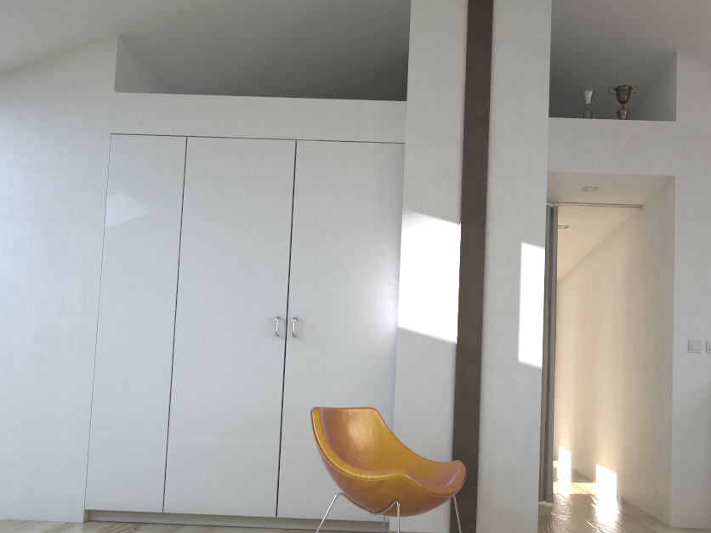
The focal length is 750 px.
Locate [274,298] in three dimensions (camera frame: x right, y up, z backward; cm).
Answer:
(-46, -19, -440)

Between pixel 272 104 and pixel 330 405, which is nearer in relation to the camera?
pixel 330 405

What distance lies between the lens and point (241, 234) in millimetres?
4484

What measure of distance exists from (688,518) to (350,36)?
405cm

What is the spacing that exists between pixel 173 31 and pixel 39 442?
2.58 meters

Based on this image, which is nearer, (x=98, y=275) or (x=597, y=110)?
(x=98, y=275)

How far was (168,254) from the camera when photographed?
14.8ft

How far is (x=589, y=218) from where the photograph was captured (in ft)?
20.5

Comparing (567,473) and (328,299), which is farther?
(567,473)

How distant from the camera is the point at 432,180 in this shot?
4260 millimetres

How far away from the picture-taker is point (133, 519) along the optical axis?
4.34 m

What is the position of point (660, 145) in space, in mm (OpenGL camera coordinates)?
(2030, 808, -4954)

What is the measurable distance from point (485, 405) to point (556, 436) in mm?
5685

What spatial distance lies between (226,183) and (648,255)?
307 centimetres

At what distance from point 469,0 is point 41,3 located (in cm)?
230

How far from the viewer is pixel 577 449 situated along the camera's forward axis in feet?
25.5

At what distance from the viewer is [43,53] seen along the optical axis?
4.72 m

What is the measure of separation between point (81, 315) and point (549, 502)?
3519mm

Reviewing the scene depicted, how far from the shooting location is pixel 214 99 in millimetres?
4635

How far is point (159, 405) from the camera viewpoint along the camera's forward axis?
4373mm

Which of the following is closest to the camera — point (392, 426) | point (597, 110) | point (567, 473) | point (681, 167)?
point (392, 426)

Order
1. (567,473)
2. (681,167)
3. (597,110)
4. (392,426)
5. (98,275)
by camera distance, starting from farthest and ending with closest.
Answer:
1. (567,473)
2. (597,110)
3. (681,167)
4. (98,275)
5. (392,426)

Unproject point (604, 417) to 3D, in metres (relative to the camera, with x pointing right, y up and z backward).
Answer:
(2.26, -1.37, -6.61)
